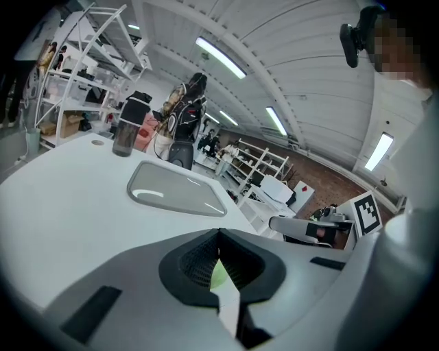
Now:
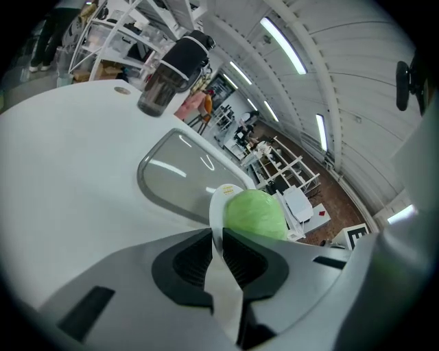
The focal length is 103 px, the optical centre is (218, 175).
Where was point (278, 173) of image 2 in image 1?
[253, 169]
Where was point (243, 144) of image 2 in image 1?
[214, 155]
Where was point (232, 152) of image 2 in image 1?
[205, 165]
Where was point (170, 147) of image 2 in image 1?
[143, 175]
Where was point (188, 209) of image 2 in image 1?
[160, 204]
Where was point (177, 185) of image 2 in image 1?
[151, 193]
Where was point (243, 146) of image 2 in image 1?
[214, 157]
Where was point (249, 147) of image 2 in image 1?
[218, 156]
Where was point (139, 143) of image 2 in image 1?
[123, 176]
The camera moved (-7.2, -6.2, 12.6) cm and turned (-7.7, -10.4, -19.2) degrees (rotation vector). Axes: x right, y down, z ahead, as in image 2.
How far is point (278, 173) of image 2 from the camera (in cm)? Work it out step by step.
Match in image 1: (253, 169)
Lens distortion: too large to triangulate
Depth by eye ~ 360.1 cm
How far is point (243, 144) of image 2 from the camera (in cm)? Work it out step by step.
Match in image 1: (214, 155)
Lens distortion: small
Corrected for the turn = (214, 155) rotated by (7.7, 10.4, 19.2) degrees = (242, 143)
Parallax in x = 242 - 243 = -1 px, too small to triangulate
Depth by eye ~ 386.3 cm
